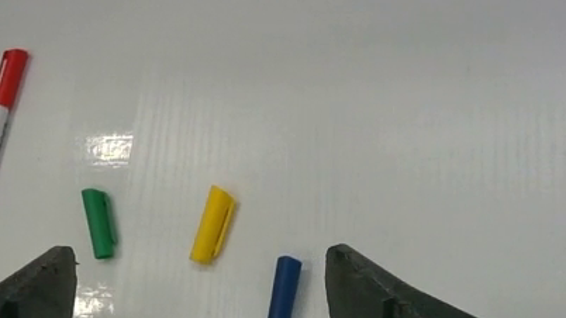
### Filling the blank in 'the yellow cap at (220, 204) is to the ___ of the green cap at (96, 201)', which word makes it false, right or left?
left

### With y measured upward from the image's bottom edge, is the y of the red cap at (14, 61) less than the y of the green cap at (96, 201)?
no

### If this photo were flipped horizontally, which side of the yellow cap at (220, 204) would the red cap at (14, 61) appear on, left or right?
right

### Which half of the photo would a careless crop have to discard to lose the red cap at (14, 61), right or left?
left

